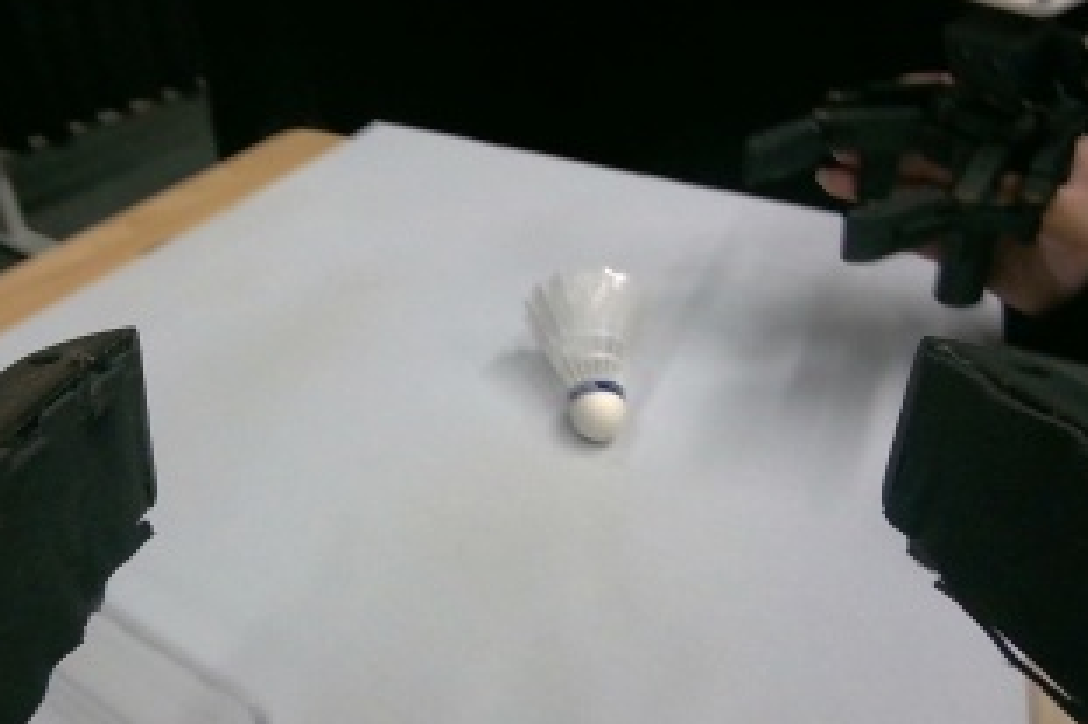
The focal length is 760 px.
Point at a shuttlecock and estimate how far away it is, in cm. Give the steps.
Pixel: (589, 334)
Edges: (580, 271), (580, 435)
Apparent span = 435 - 271 = 164 px
Actual span ≈ 8.3 cm
Depth = focal length · actual span / apparent span = 760 · 8.3 / 164 = 38.5 cm
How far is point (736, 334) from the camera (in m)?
0.44
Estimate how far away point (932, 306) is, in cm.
46.2
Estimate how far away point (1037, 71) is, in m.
0.32
